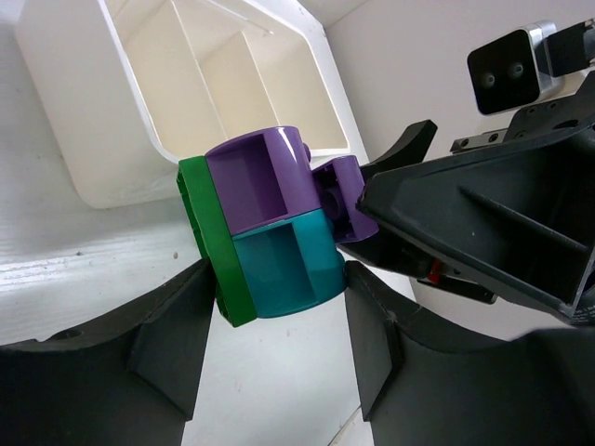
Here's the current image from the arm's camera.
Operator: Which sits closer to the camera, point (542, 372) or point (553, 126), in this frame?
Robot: Point (542, 372).
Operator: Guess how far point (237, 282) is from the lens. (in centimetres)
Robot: 12.9 cm.
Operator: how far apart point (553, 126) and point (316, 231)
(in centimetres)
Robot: 10.4 cm.
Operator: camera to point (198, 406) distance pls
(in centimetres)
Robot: 24.8 cm.
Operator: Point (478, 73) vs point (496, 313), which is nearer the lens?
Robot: Point (478, 73).
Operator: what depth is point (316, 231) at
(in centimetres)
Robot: 12.7 cm.
